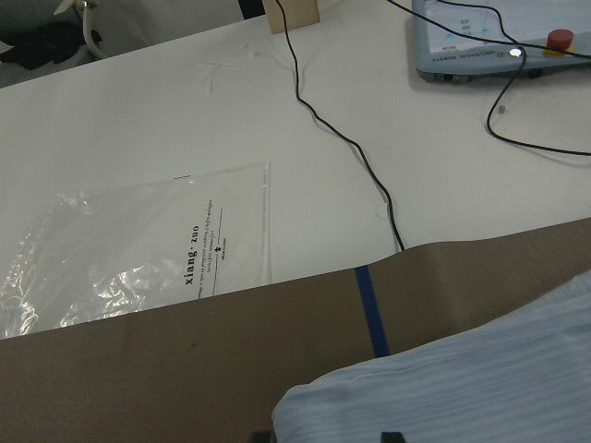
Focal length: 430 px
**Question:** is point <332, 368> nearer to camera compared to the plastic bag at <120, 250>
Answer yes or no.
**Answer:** Yes

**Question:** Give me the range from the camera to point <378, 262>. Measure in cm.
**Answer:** 32.6

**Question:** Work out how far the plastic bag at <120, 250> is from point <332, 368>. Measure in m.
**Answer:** 0.356

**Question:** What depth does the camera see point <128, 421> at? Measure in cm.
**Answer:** 29.6

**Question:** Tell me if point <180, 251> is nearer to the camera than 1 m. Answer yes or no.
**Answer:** Yes

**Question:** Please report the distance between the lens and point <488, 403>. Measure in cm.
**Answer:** 25.4

